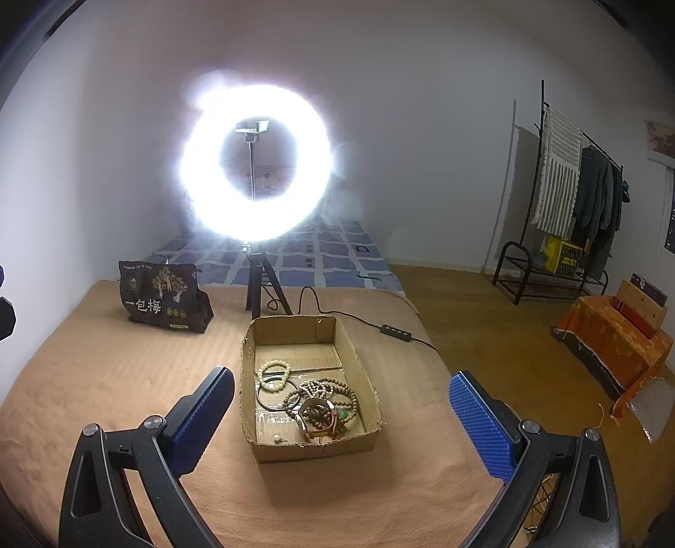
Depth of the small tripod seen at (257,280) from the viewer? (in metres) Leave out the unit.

0.49

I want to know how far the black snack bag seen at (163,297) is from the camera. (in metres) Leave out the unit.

0.47

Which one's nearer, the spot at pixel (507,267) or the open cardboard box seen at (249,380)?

open cardboard box seen at (249,380)

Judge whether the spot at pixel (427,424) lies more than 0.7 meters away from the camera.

nope

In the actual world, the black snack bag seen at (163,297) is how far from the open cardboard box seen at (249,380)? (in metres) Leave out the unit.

0.29

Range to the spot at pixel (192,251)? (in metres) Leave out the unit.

0.94

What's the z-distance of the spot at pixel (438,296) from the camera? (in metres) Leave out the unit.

1.53

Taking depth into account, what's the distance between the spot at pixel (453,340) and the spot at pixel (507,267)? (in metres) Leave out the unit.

1.36

